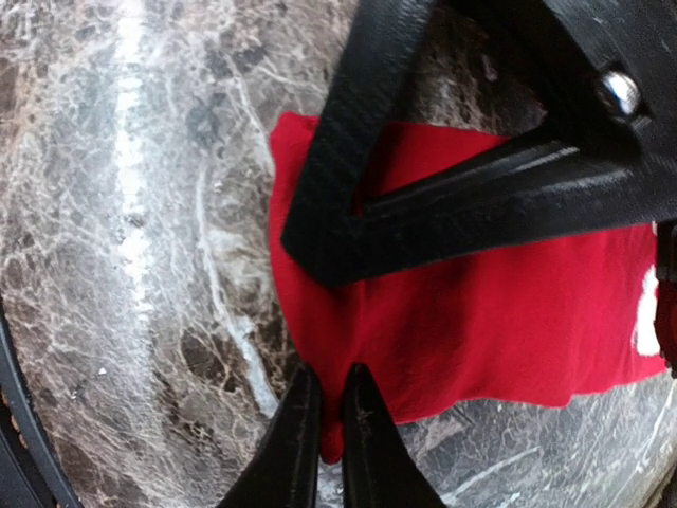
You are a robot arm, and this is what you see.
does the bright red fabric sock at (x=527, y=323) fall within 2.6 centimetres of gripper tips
Nope
